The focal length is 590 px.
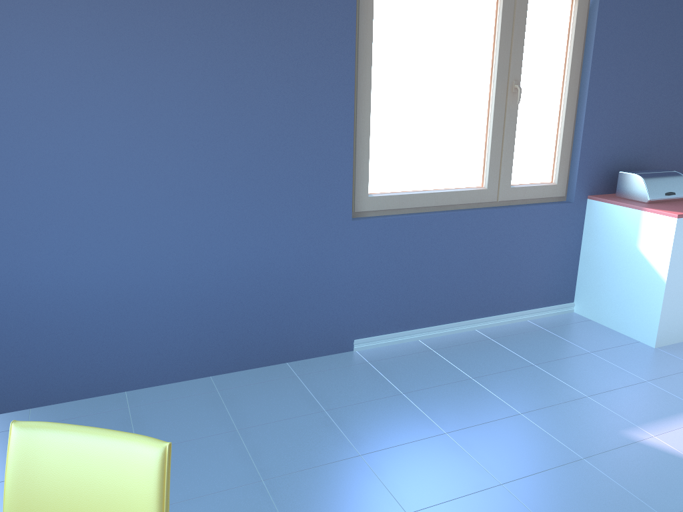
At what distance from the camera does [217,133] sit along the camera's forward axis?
2.58m

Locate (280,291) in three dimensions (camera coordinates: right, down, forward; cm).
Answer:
(-30, 17, 290)

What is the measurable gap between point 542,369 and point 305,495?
151 cm

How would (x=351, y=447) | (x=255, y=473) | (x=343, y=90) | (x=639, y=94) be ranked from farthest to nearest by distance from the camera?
(x=639, y=94) > (x=343, y=90) > (x=351, y=447) > (x=255, y=473)

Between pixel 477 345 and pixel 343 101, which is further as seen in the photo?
pixel 477 345

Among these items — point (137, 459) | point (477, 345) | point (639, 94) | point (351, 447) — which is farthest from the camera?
point (639, 94)

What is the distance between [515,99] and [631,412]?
1702 millimetres

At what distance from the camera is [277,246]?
9.29 ft

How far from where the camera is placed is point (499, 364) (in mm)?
3038

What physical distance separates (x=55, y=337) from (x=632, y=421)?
2491 mm

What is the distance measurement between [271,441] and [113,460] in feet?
4.16

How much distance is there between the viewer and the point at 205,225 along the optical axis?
2.66 meters

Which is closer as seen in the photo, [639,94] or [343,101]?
[343,101]

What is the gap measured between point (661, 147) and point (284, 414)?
9.52 ft

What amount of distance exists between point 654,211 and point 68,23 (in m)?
2.95

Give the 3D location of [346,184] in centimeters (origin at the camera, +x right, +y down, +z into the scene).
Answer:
(2, -35, 290)

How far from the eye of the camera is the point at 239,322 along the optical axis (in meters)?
2.85

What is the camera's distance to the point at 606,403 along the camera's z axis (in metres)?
2.68

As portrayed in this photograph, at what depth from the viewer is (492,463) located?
2.23 m

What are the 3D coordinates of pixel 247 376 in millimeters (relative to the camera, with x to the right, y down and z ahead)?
(-458, 584, 2869)

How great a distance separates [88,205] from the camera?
2438 millimetres

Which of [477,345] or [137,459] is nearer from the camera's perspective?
[137,459]

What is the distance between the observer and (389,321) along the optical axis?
10.5ft
